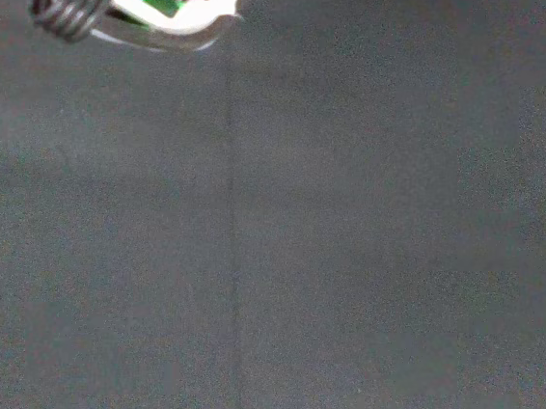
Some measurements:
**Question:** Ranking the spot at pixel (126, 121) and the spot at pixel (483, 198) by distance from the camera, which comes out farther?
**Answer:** The spot at pixel (483, 198)

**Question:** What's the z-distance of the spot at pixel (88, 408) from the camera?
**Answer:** 265mm

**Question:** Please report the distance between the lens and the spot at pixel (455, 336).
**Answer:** 352mm

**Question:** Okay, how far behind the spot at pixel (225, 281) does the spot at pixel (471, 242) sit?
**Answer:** 72mm

